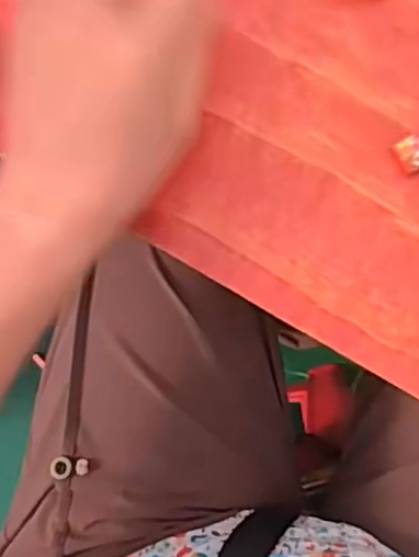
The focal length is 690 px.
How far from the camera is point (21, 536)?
420mm

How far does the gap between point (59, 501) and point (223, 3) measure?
283mm

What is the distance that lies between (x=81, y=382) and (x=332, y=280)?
0.167m

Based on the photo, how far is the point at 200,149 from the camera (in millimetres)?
330

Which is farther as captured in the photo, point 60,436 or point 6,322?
point 60,436

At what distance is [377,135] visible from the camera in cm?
32.8

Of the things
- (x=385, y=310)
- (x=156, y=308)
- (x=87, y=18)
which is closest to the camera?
(x=87, y=18)

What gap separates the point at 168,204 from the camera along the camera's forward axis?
1.080 feet

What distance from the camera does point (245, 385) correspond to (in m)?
0.411

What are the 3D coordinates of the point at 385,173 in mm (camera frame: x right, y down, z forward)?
(84, -50, 325)

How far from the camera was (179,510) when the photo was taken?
1.312ft

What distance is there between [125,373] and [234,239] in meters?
0.119

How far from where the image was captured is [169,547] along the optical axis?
1.230 feet

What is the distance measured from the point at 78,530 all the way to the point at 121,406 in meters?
0.074

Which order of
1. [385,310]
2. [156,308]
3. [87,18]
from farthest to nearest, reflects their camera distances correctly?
1. [156,308]
2. [385,310]
3. [87,18]

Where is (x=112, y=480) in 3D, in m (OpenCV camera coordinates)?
(-0.055, 0.116, 0.401)

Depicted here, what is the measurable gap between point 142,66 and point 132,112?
1.7 centimetres

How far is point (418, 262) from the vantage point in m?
0.324

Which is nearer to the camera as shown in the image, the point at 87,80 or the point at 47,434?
the point at 87,80

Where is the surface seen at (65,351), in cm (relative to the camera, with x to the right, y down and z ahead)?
(-8.4, 4.3, 41.4)

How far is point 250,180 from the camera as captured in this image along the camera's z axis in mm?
330

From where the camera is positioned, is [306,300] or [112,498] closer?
[306,300]

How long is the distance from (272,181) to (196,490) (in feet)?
0.612
